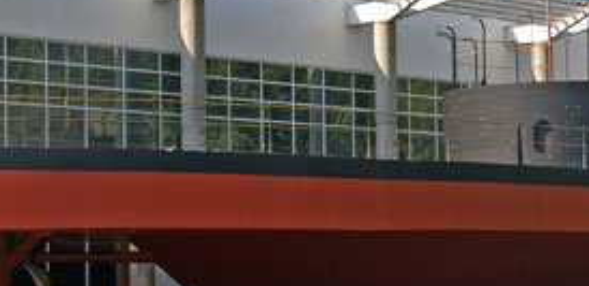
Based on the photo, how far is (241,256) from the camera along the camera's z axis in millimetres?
26549

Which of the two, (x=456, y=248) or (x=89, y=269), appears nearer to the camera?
(x=456, y=248)

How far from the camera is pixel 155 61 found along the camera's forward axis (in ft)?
131

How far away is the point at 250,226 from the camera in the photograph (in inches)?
990

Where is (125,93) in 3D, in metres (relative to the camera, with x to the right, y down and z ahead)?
(-4.17, -1.22, 39.00)

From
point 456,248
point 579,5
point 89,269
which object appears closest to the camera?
point 456,248

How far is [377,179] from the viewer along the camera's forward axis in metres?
26.4

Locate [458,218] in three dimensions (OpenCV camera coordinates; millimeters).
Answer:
(2867, 1311, 27381)

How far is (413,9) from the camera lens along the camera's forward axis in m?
43.4

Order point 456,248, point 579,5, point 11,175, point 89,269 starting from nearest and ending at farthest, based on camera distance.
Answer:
point 11,175 < point 456,248 < point 89,269 < point 579,5

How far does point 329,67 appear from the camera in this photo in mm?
44015

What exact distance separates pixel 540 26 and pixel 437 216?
2138cm

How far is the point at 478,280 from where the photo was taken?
95.8 ft

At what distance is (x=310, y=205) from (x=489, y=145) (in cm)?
654

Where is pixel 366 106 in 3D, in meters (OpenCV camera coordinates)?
(2.06, -1.04, 44.92)

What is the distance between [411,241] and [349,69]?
17.2m

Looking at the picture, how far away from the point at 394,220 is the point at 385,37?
58.8 ft

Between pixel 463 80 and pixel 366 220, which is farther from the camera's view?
pixel 463 80

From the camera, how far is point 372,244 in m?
27.2

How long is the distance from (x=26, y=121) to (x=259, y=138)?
12.7ft

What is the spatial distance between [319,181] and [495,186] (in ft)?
12.5

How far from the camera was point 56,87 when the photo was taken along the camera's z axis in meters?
37.9

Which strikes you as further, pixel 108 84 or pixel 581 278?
pixel 108 84
